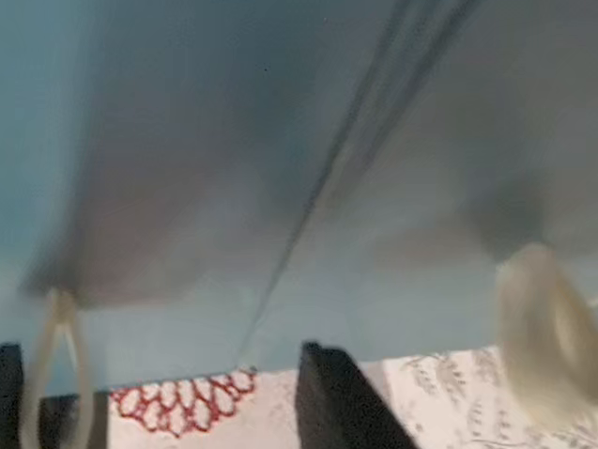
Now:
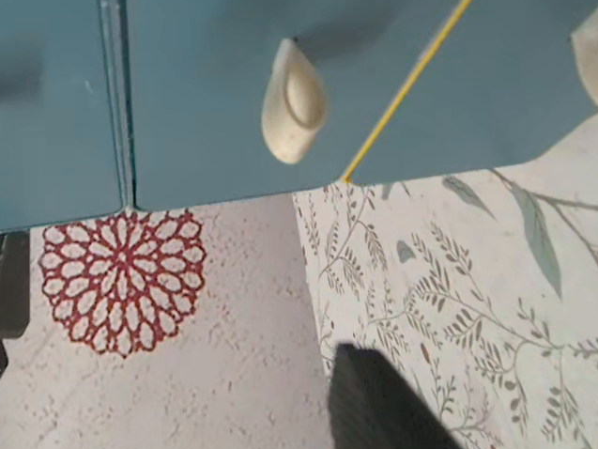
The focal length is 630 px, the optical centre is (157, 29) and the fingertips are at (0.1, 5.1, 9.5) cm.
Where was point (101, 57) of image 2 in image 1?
[272, 263]
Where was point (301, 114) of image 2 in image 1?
[573, 361]
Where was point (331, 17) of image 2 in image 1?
[581, 221]
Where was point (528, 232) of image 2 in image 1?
out of view
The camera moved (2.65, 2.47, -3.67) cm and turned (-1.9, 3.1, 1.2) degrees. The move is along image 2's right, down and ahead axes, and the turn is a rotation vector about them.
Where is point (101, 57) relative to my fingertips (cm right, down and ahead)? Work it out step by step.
In image 1: (272, 263)
Lens distortion: small
Corrected for the turn = (272, 263) rotated by (1.9, -3.1, -1.2) degrees = (241, 236)
Disparity in y = 236 - 57 = 179 px
Pixels from centre = 236 - 29 = 207 px
Depth = (focal length · move down - pixels from centre · move ahead) / disparity = (630 · 2.47 - 207 · (-3.67)) / 179 = (1556.1 - (-759.69)) / 179 = 2315.79 / 179 = 12.9 cm
Right of the camera = (x - centre x) · depth / focal length = (101 - 157) · 12.9 / 630 = -1.1 cm
Down from the camera = (y - centre y) · depth / focal length = (57 - 29) · 12.9 / 630 = 0.6 cm
Offset = (right, down, depth) - fingertips = (-1.1, 0.6, 12.9) - (0.1, 5.1, 9.5) = (-1.2, -4.5, 3.4) cm
Between the fingers? no
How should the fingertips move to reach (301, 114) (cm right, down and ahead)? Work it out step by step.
In image 1: (573, 361)
Lens distortion: small
Corrected for the turn = (573, 361) rotated by (1.9, -3.1, -1.2) degrees = (526, 316)
Disparity in x = 526 - 301 = 225 px
Pixels from centre = 526 - 157 = 369 px
Depth = (focal length · move right - pixels from centre · move ahead) / disparity = (630 · 2.65 - 369 · (-3.67)) / 225 = (1669.5 - (-1354.23)) / 225 = 3023.73 / 225 = 13.4 cm
Right of the camera = (x - centre x) · depth / focal length = (301 - 157) · 13.4 / 630 = 3.1 cm
Down from the camera = (y - centre y) · depth / focal length = (114 - 29) · 13.4 / 630 = 1.8 cm
Offset = (right, down, depth) - fingertips = (3.1, 1.8, 13.4) - (0.1, 5.1, 9.5) = (3.0, -3.3, 3.9) cm
Between the fingers? no
